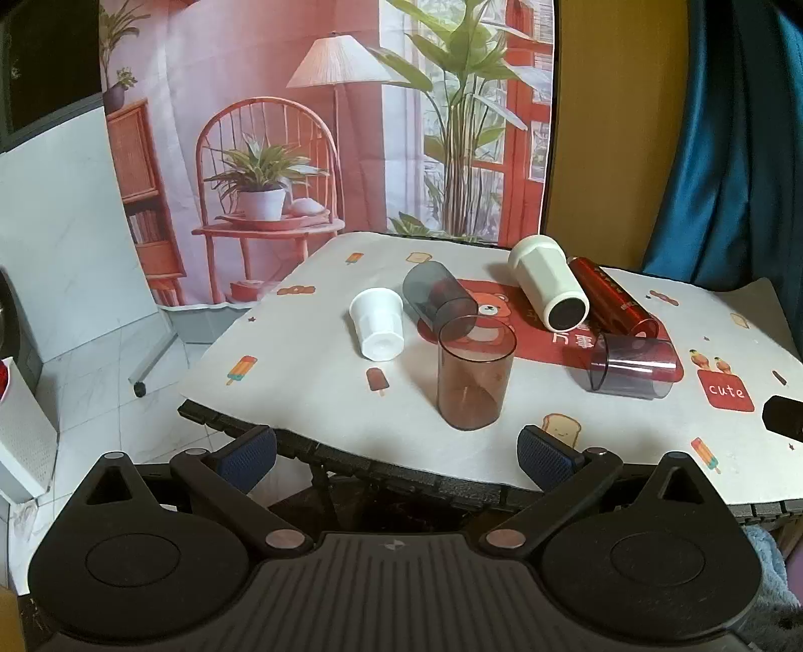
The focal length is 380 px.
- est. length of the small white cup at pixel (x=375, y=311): 8.7cm.
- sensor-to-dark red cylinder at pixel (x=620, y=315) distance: 42.5cm.
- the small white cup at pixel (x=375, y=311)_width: 5.4cm.
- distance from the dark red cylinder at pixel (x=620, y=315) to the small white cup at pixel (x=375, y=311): 31.4cm.
